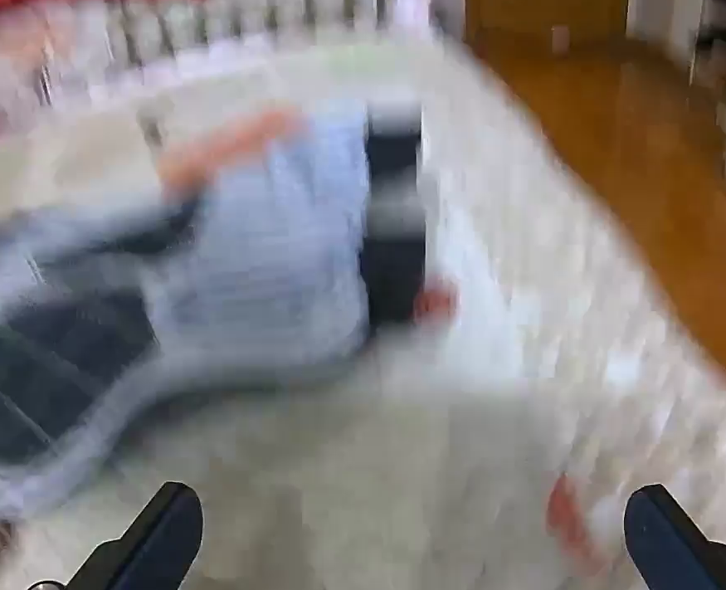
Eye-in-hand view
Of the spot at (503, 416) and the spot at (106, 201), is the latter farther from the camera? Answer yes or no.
yes
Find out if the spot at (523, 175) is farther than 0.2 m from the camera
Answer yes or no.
yes
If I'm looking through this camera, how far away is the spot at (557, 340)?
about 0.200 m
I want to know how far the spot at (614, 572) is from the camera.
about 0.120 m
